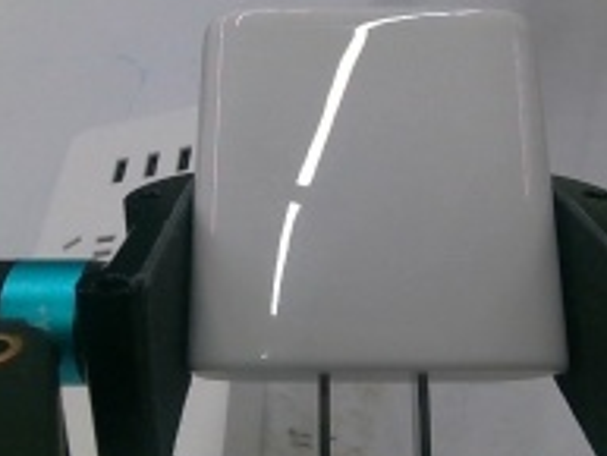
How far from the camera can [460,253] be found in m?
0.091

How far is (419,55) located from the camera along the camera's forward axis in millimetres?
95

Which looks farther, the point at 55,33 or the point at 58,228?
the point at 55,33

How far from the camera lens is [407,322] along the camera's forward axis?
3.56 inches

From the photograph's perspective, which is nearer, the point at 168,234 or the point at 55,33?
the point at 168,234

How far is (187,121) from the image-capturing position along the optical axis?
11.13 inches

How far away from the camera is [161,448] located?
8.3 centimetres

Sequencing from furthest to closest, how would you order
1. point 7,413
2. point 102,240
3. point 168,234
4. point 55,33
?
point 55,33 → point 102,240 → point 168,234 → point 7,413

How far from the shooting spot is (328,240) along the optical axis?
0.302 ft

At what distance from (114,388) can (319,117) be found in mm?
44

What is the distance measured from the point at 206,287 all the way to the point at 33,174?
0.915 ft

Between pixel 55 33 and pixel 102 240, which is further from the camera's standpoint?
pixel 55 33

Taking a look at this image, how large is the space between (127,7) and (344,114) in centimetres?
35.6

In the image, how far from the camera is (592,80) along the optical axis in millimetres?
274

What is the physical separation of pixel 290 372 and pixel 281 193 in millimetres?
24

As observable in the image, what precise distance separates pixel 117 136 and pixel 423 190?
8.66 inches

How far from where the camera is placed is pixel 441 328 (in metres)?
0.090

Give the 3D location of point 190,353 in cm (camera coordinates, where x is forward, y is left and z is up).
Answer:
(9.2, 1.5, -1.7)

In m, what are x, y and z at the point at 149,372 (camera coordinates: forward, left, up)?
(0.077, 0.017, -0.016)

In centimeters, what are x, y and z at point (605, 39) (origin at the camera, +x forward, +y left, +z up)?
(28.5, -12.7, 8.0)

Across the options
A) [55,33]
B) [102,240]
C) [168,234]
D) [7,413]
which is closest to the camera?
[7,413]

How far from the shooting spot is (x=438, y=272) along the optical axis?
9.1 cm

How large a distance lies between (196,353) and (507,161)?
1.95 inches
